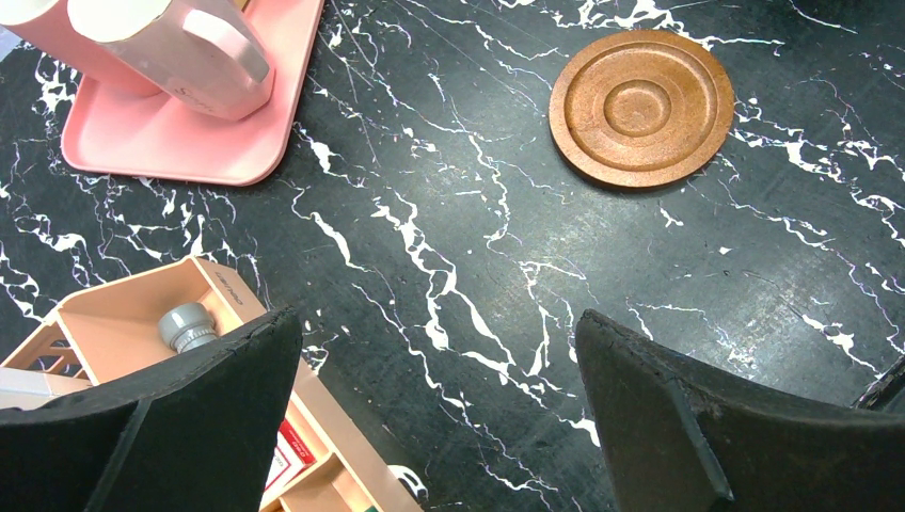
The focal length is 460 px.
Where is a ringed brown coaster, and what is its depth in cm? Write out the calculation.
Position in the image: (642, 100)
Edges: (550, 108), (733, 108)
Size in the image = 733 - 550 = 183 px
True size ≈ 10.9 cm
Depth = focal length * true size / size in the image = 460 * 10.9 / 183 = 27.4 cm
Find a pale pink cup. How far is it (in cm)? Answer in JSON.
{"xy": [51, 29], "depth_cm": 30.5}
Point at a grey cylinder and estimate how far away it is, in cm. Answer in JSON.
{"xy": [187, 322], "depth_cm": 30.7}
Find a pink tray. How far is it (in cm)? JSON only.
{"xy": [130, 136], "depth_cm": 39.2}
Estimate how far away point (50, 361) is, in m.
0.283
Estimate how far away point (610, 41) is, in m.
0.303
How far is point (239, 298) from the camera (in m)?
0.308
